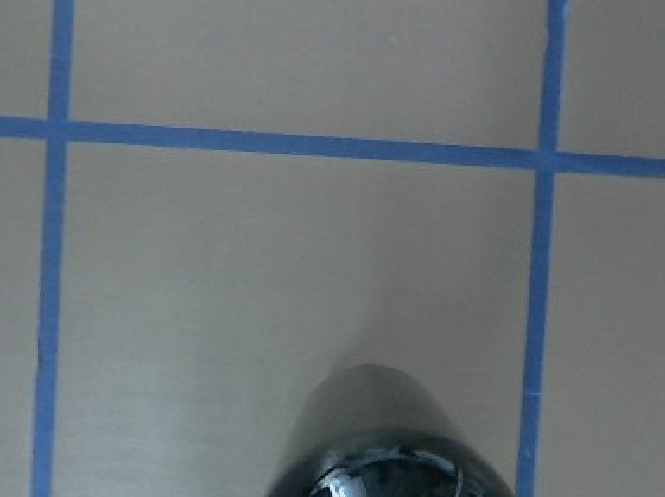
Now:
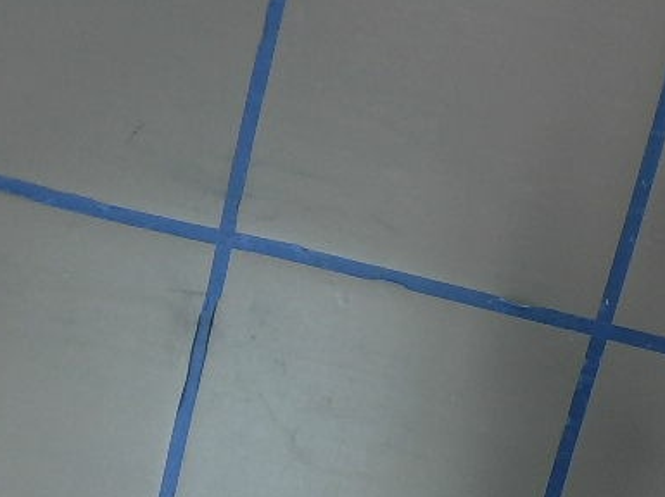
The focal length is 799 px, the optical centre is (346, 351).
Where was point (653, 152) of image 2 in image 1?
[529, 416]
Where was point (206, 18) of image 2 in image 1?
out of view
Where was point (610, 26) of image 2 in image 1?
[450, 284]
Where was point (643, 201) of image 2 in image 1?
[529, 472]
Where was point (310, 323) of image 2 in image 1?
out of view
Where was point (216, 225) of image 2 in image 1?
out of view
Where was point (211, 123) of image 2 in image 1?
out of view
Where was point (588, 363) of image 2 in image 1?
out of view
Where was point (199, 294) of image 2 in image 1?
out of view
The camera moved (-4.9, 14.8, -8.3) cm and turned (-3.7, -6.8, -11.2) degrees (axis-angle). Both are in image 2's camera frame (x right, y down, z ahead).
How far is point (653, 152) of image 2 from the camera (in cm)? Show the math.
Match in image 1: (529, 416)
Lens distortion: small
Corrected for the turn = (529, 416) rotated by (3.7, 6.8, 11.2) degrees = (619, 411)
Disparity in y = 411 - 152 = 259 px
Pixels from centre = 411 - 351 = 60 px
Depth = (focal length * move down - pixels from centre * move ahead) / disparity = (799 * 14.8 - 60 * (-8.3)) / 259 = (11825.2 - (-498)) / 259 = 12323.2 / 259 = 47.6 cm
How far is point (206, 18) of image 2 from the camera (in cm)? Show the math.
Match in image 1: out of view, so can't triangulate
Depth: about 48.8 cm
